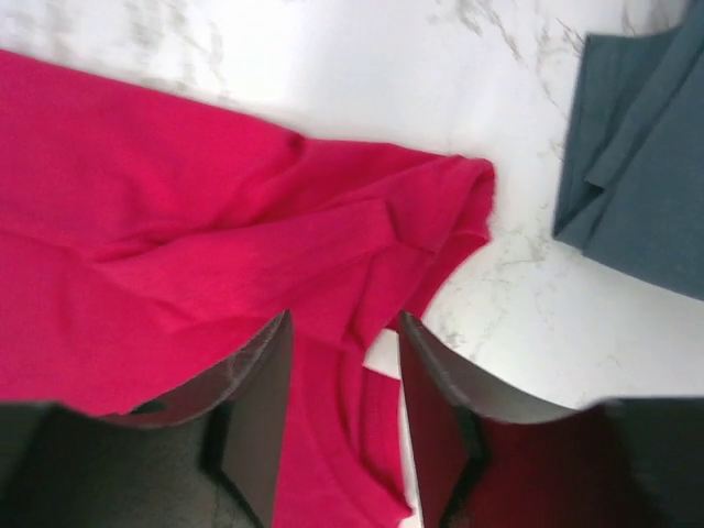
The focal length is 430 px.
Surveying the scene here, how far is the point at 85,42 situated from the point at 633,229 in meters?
0.340

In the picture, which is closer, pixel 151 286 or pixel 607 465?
pixel 607 465

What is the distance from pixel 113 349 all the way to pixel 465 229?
8.94 inches

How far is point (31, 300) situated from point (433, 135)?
27.0 cm

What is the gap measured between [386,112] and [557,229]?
0.418 ft

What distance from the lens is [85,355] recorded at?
267 millimetres

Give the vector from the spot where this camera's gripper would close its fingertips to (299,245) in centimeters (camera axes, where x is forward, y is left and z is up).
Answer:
(10.6, 2.8, 3.2)

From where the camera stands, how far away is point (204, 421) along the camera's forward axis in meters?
0.063

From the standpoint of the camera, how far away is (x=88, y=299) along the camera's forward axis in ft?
0.867

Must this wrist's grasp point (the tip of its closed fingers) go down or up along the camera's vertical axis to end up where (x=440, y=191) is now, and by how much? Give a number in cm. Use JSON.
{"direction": "up", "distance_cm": 6.2}

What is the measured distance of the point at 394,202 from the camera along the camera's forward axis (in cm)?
24.7

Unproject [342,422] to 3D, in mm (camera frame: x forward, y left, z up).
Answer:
(268, 5, -99)

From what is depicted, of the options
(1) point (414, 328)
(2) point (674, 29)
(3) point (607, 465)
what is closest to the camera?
(3) point (607, 465)

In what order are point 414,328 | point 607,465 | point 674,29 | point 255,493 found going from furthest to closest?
point 674,29 → point 414,328 → point 255,493 → point 607,465

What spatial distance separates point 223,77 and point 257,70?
0.069 ft

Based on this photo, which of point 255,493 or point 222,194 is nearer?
point 255,493

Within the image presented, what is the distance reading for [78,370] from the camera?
10.56 inches

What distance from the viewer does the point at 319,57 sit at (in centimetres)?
26.0

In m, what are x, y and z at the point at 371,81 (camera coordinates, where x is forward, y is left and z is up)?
(0.261, -0.013, 0.111)

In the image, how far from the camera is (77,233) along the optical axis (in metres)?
0.259

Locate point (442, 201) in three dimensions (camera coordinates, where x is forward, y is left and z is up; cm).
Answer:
(24.0, -5.2, 3.5)

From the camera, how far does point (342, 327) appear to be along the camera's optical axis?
0.253 meters

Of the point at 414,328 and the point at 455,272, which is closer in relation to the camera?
the point at 414,328

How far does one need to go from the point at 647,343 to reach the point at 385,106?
22.3 cm

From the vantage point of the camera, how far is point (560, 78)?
0.856ft

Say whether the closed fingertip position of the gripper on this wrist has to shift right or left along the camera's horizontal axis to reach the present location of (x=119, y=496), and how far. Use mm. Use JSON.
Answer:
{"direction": "left", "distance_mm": 21}

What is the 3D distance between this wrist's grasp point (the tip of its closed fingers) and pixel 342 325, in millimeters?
105
